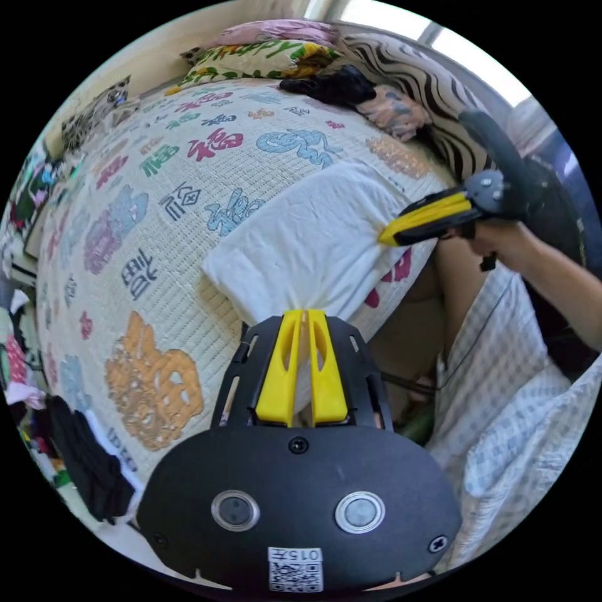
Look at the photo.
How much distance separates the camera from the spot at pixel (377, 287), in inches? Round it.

9 in

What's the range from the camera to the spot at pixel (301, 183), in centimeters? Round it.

20 cm

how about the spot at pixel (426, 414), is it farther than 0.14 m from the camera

yes

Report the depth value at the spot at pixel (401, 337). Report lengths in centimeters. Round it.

79 cm

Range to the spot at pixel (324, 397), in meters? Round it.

0.07 m

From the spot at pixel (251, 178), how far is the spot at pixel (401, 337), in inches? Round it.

35 in

